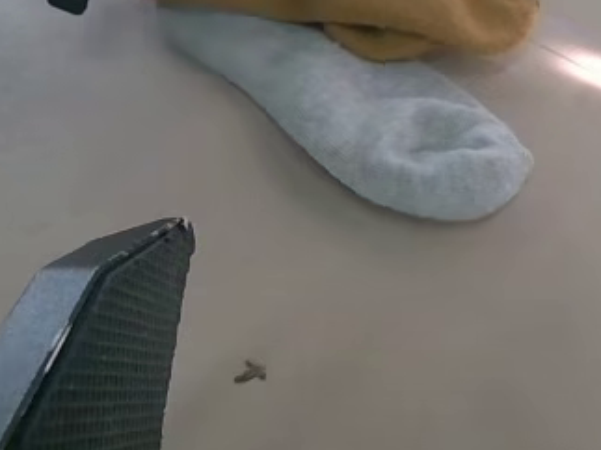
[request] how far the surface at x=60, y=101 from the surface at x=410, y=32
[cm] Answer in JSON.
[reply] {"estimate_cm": 13.6}
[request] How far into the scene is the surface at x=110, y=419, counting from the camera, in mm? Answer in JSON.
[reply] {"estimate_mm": 78}
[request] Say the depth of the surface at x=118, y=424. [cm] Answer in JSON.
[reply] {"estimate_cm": 7.9}
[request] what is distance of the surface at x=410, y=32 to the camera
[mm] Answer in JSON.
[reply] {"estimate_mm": 288}
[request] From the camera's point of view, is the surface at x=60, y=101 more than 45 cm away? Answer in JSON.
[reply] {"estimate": false}
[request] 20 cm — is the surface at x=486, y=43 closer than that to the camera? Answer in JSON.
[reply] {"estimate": false}
